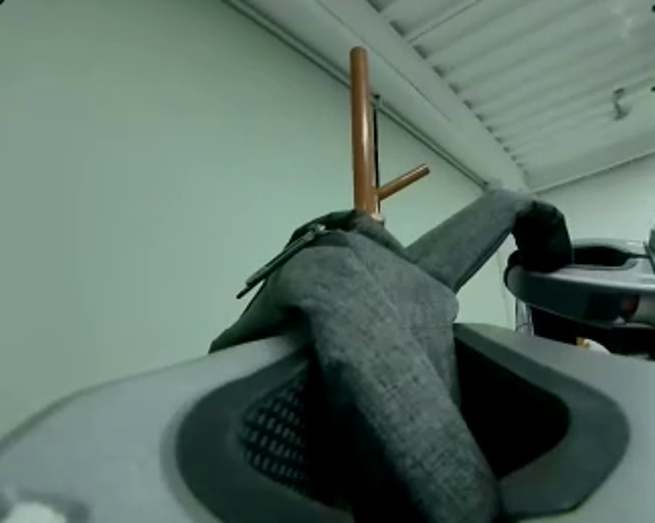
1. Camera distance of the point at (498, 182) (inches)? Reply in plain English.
The distance from the camera to the point at (498, 182) is 104.6 in.
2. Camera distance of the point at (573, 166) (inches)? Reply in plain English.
The distance from the camera to the point at (573, 166) is 107.4 in.
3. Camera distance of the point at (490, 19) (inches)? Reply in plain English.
The distance from the camera to the point at (490, 19) is 50.4 in.
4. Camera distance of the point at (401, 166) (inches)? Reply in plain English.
The distance from the camera to the point at (401, 166) is 69.8 in.
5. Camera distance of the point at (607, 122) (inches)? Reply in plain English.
The distance from the camera to the point at (607, 122) is 77.9 in.
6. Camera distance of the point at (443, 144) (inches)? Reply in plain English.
The distance from the camera to the point at (443, 144) is 84.9 in.
